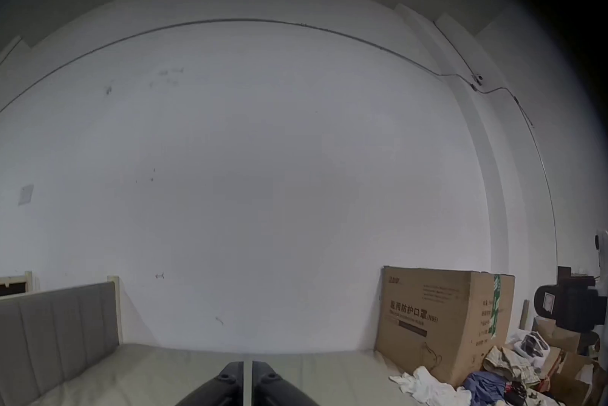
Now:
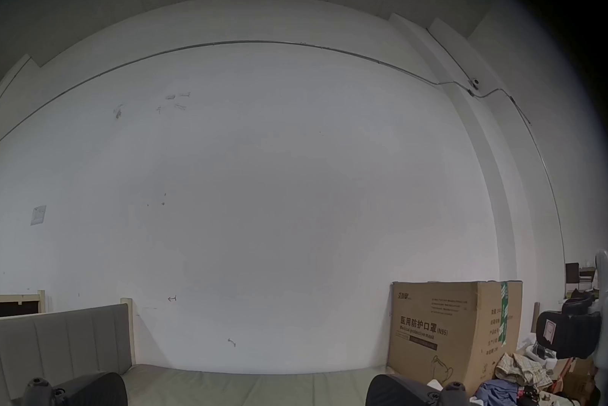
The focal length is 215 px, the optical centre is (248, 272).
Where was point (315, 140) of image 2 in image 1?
[311, 119]
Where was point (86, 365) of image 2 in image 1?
[73, 345]
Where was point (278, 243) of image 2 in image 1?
[269, 221]
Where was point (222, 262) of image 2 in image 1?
[211, 239]
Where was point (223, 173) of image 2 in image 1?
[215, 148]
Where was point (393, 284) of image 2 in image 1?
[384, 268]
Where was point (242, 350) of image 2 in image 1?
[230, 329]
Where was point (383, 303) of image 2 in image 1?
[373, 287]
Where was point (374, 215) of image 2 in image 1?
[368, 197]
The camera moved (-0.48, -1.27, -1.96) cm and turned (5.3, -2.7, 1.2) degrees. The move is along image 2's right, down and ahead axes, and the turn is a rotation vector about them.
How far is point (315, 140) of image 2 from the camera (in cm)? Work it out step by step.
In image 1: (311, 119)
Lens distortion: too large to triangulate
Estimated depth ≈ 114.6 cm
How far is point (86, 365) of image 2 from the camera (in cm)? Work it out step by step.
In image 1: (73, 345)
Lens distortion: too large to triangulate
Estimated depth ≈ 67.6 cm
